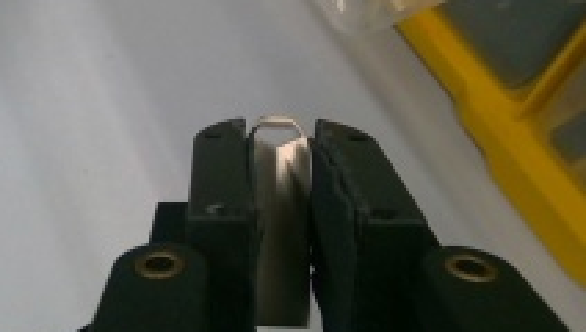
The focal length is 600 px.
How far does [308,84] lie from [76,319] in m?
0.140

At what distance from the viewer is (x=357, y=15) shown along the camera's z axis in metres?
0.289

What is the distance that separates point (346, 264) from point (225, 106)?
0.647 ft

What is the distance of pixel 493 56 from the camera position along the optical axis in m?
0.248

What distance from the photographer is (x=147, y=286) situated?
0.211 ft

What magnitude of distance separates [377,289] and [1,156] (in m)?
0.220

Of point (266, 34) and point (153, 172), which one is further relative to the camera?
point (266, 34)

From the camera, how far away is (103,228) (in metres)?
0.238

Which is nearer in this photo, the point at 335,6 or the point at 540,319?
the point at 540,319

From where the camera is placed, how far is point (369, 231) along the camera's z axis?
0.073m

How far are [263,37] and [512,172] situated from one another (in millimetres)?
124

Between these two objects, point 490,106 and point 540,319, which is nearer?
point 540,319

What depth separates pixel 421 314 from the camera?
0.070 m

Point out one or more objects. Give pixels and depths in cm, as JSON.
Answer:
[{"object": "small metal clip", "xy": [277, 208], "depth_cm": 9.2}]

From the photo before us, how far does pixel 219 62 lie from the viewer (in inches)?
10.89

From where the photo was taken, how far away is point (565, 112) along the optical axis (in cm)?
23.0

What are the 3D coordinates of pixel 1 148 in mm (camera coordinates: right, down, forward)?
(-127, -8, 249)

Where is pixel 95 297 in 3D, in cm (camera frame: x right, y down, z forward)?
(-7.6, 5.0, 22.7)
